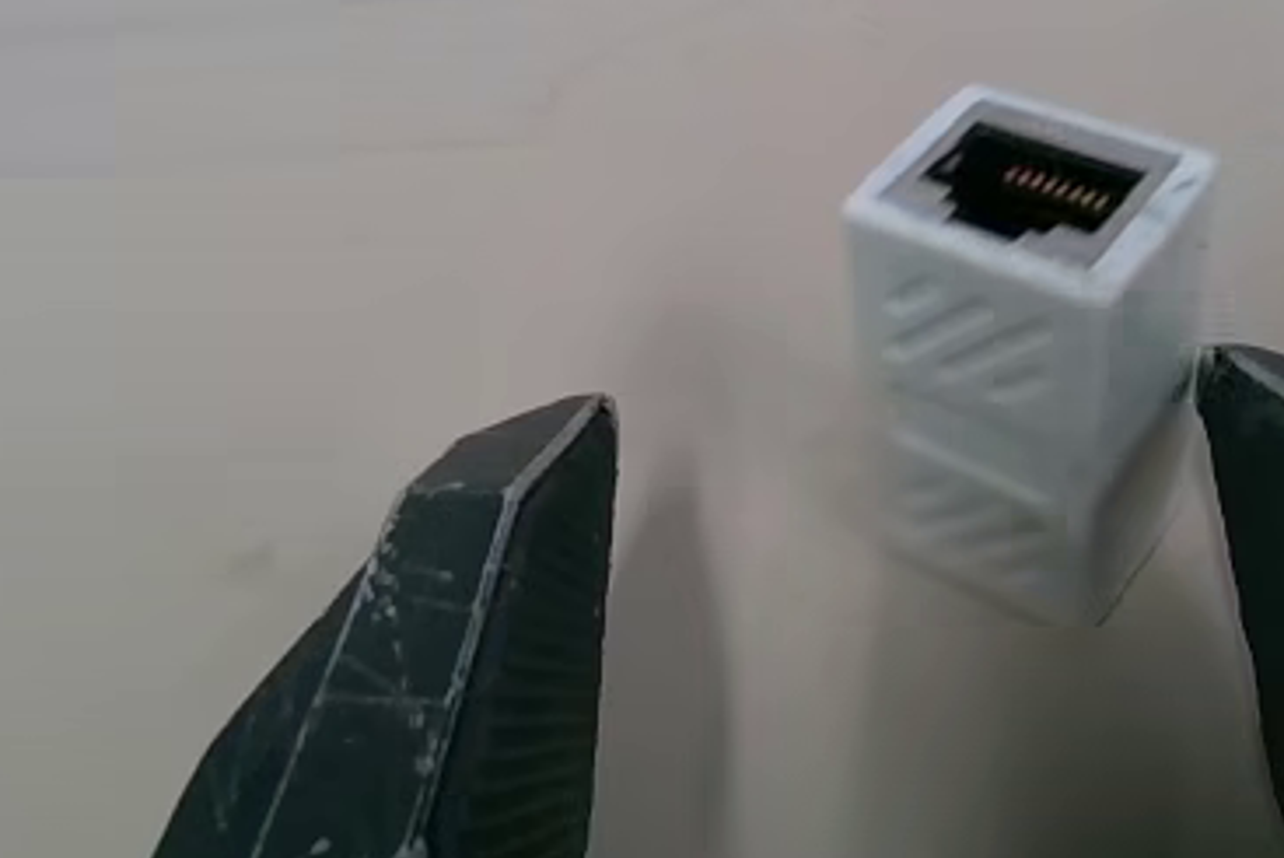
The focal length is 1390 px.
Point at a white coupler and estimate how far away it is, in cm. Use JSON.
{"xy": [1023, 348], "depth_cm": 9.0}
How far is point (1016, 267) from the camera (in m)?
0.087
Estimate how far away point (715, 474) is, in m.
0.117
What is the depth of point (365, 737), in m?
0.063
